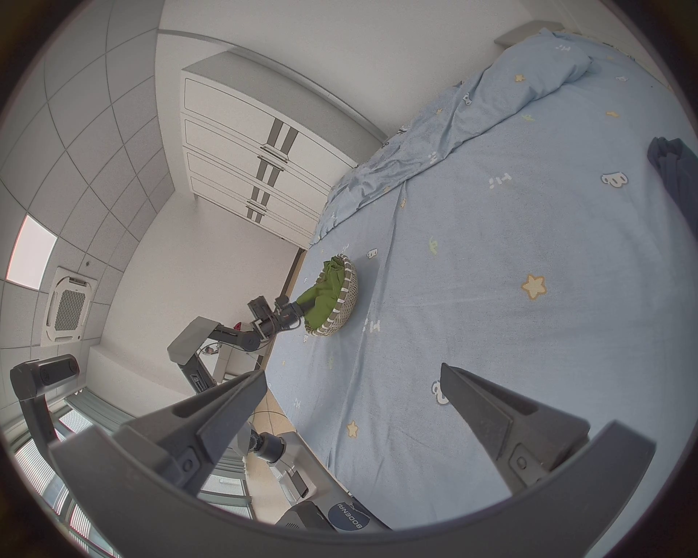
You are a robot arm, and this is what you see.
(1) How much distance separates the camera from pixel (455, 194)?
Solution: About 0.390 m.
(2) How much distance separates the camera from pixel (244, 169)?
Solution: About 1.407 m.
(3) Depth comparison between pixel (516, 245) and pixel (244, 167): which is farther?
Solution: Pixel (244, 167).
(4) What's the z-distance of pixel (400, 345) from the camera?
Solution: About 0.356 m.
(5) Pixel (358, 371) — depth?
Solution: About 0.415 m.
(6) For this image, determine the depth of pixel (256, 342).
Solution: About 0.483 m.
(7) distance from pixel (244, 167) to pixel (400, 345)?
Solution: About 1.830 m.
